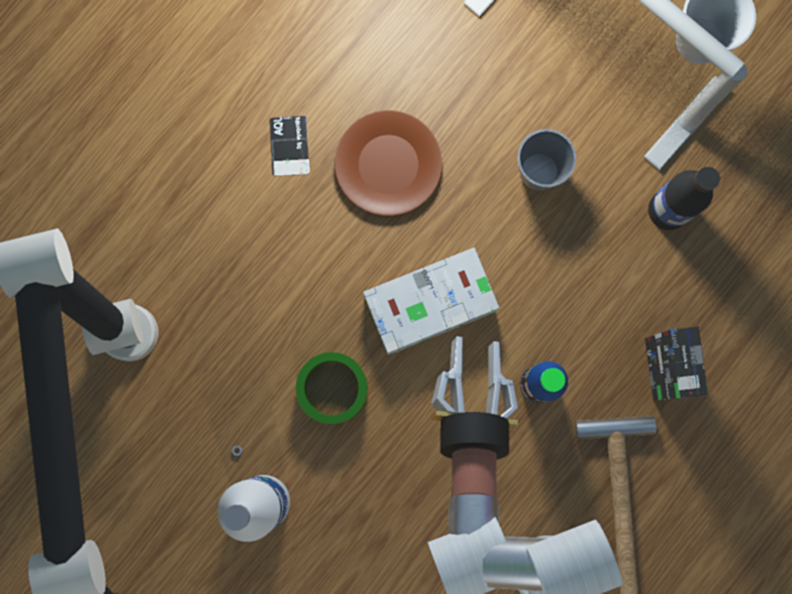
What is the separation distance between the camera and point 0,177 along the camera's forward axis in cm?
180.8

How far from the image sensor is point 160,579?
68.84 inches

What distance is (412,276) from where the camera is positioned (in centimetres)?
173.1

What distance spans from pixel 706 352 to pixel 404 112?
0.56m

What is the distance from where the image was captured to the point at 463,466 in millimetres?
1436

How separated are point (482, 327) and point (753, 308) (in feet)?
1.28

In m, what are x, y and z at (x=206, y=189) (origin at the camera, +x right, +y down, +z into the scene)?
(-0.276, -0.156, 1.806)

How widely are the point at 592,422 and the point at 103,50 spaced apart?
89.2cm

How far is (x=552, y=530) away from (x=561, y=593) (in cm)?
43.5

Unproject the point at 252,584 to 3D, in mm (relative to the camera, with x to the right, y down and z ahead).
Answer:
(-201, 405, 1748)

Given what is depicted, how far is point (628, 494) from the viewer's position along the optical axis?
1738 millimetres

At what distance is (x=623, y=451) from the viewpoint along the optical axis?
5.717ft

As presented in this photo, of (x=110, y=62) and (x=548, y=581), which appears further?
(x=110, y=62)

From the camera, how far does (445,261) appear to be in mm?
1734

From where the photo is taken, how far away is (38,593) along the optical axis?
135.2 cm

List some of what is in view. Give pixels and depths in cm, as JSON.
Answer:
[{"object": "bottle", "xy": [544, 382], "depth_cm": 160.7}, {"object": "box", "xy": [431, 301], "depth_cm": 172.8}]

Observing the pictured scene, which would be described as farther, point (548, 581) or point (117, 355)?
point (117, 355)

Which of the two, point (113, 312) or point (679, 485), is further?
point (679, 485)
